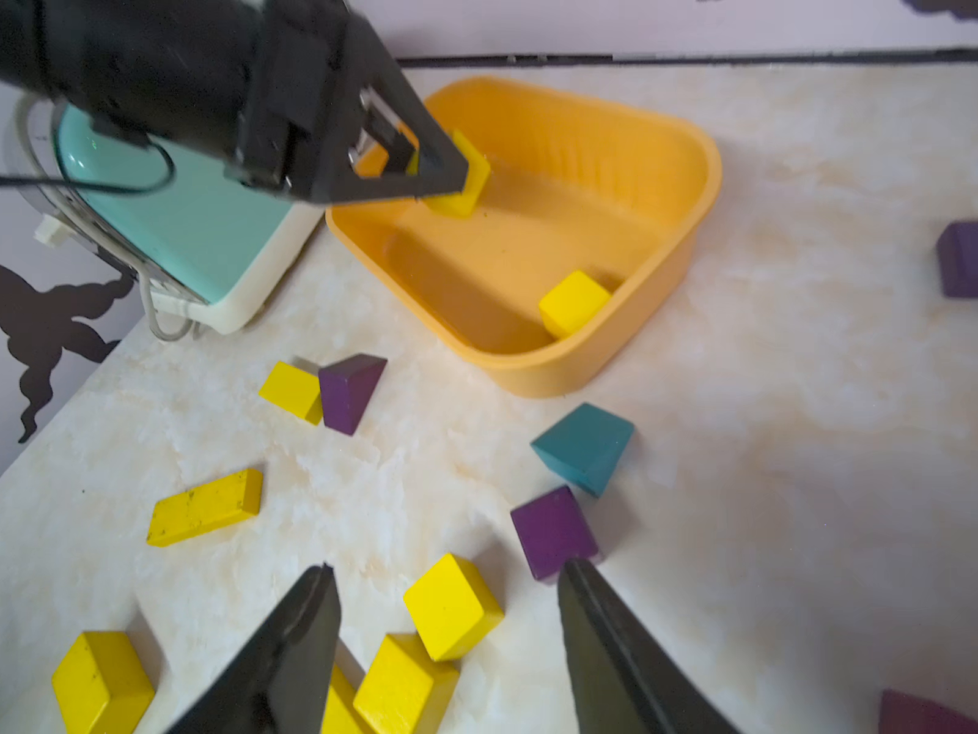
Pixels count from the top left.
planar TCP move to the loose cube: 0.0 inches right; 3.5 inches down
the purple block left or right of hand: Right
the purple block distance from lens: 7.1 inches
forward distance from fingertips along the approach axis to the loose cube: 2.1 inches
